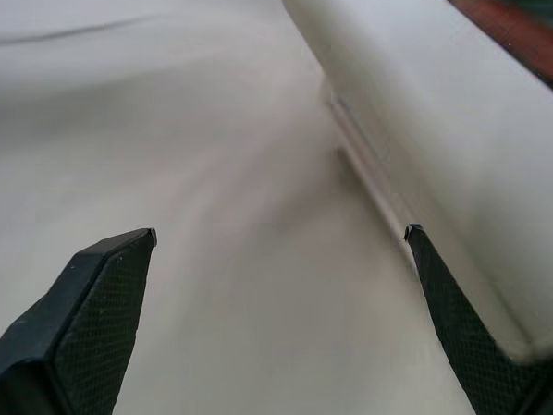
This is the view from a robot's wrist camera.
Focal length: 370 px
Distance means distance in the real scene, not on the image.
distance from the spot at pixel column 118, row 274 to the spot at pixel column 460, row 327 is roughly 70 millimeters
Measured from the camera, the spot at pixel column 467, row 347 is 71 millimeters away.
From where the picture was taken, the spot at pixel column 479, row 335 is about 67 millimeters away.
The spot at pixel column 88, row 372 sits 63 millimeters from the camera.
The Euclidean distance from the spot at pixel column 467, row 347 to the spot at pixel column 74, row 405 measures 72 millimeters.
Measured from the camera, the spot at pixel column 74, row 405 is 59 millimeters away.
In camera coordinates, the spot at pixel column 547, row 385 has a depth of 56 millimeters.
